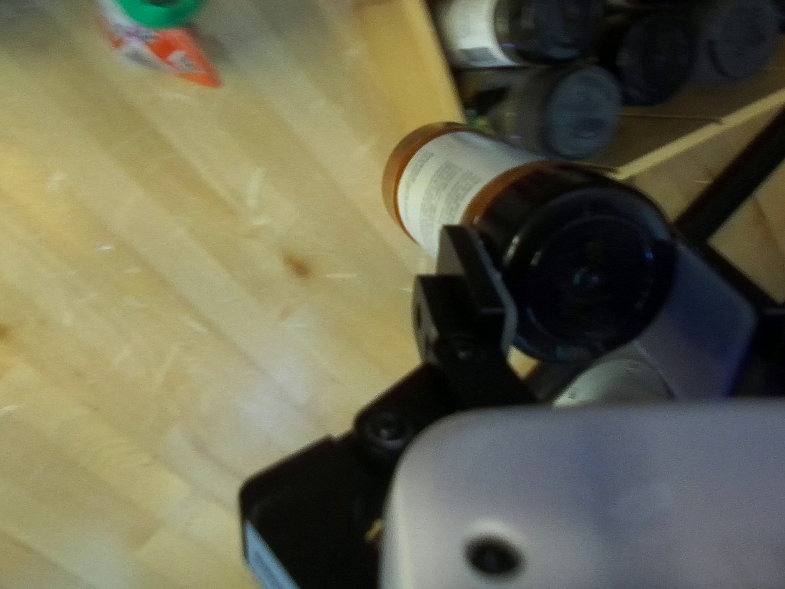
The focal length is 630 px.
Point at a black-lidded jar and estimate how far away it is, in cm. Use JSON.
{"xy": [546, 109], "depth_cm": 28.3}
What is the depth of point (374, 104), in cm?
38.3
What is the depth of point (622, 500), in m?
0.075
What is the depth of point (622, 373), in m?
0.465
